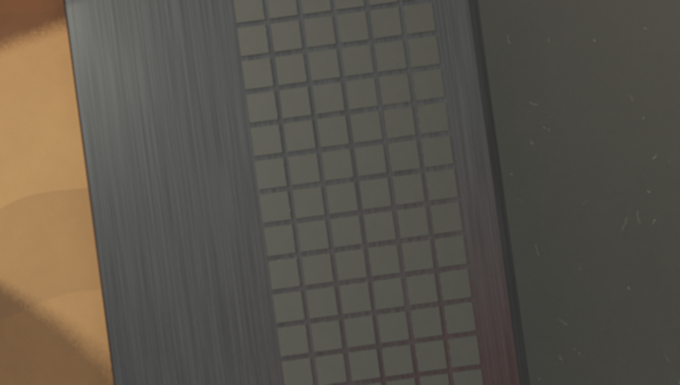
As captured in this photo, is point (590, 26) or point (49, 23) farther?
point (49, 23)

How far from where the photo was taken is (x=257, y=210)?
1.217 ft

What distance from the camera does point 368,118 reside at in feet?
1.22

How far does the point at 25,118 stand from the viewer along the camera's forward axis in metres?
0.38

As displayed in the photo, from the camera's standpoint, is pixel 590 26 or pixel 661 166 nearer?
pixel 661 166

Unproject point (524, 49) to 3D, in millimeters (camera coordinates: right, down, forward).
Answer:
(94, -73, 335)

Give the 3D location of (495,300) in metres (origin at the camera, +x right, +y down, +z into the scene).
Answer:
(0.088, 0.061, 0.370)

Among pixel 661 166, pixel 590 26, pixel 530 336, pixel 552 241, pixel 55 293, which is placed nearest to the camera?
pixel 661 166

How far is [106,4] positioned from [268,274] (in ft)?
0.59

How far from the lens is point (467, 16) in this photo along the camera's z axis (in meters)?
0.37

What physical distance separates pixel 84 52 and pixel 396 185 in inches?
7.57

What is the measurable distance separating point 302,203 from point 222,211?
46 millimetres

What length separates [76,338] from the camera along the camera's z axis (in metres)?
0.38

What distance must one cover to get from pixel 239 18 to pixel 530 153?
0.581 ft

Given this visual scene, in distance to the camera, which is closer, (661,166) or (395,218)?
(661,166)

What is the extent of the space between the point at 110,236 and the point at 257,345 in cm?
10.4

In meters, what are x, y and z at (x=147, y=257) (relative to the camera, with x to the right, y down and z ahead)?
(-0.109, 0.037, 0.371)

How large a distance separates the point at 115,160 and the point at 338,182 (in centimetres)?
12.7

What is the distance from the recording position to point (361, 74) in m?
0.37

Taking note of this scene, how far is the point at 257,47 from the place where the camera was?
0.37 metres

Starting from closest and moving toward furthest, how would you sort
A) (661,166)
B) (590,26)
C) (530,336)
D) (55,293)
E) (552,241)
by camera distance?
(661,166) < (590,26) < (552,241) < (530,336) < (55,293)

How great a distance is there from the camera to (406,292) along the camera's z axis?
14.59 inches

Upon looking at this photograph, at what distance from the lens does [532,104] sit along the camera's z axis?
13.17 inches
